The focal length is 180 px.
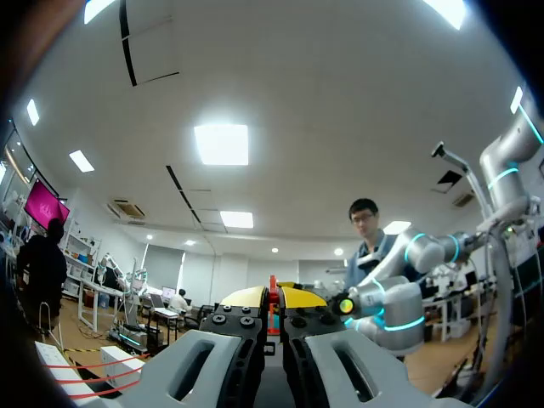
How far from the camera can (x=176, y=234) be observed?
4.07 metres

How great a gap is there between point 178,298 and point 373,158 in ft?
16.56

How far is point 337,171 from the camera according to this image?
224.9 centimetres

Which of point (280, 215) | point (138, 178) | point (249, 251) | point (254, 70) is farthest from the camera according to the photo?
point (249, 251)

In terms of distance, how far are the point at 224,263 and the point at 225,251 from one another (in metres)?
0.48

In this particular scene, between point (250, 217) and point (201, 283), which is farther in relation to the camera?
point (201, 283)

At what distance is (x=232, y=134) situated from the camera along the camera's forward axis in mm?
1725

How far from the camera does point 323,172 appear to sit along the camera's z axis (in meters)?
2.29

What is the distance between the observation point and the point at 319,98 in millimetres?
1385

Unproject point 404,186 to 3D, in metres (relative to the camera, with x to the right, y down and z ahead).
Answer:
(2.103, -0.390, 2.399)

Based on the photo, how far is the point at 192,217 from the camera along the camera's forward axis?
3.39 metres

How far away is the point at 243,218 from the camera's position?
3.38m

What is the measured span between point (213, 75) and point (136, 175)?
210.4 centimetres

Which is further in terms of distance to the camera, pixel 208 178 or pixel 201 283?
pixel 201 283

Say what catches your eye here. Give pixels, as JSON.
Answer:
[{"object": "tape", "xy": [272, 286]}]

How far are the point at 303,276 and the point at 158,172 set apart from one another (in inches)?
179.98

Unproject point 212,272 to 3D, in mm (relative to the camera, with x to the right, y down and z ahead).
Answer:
(-1912, 1884, 5001)

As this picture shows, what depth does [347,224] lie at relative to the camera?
11.859 ft
